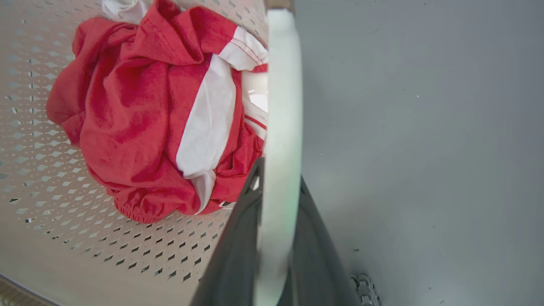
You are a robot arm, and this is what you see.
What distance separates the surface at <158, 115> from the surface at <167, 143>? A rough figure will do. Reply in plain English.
It's about 27 mm.
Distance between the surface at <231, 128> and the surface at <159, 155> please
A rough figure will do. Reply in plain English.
Around 73 mm.
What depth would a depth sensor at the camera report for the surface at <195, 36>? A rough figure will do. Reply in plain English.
It's 189 mm away.
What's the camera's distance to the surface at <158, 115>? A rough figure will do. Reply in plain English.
Somewhere near 193 mm.
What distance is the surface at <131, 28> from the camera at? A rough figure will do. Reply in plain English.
Somewhere near 197 mm.
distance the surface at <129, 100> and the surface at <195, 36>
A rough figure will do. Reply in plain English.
84 mm
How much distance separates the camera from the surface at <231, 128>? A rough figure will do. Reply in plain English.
It's roughly 212 mm from the lens.
